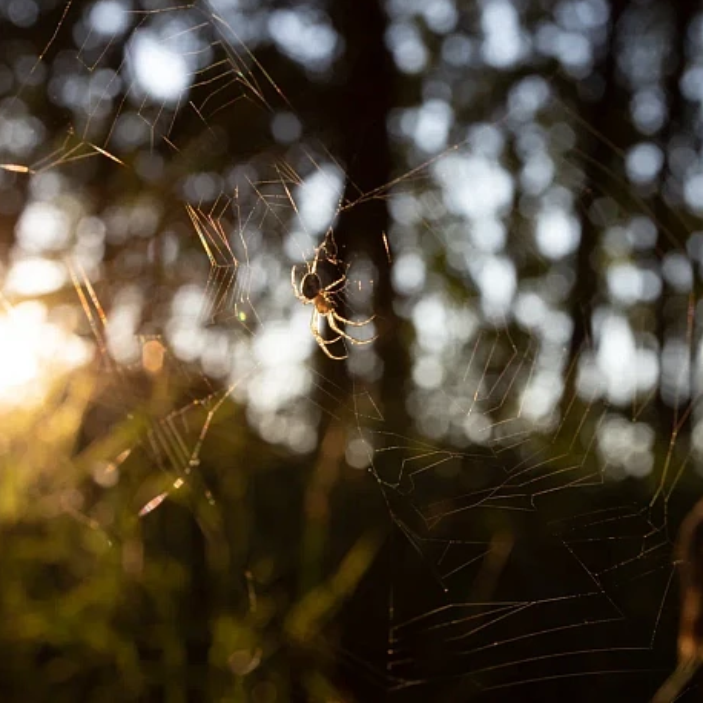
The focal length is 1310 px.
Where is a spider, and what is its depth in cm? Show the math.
Location: (326, 303)
Opposite edges: (309, 263), (346, 356)
Apparent span = √((346 − 309)² + (356 − 263)²) = 100 px
Physical span ≈ 2.2 cm
Depth = focal length × physical span / apparent span = 1310 × 2.2 / 100 = 28.8 cm
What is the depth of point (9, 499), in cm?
30.6
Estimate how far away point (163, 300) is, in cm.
41.5
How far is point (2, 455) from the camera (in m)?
0.318
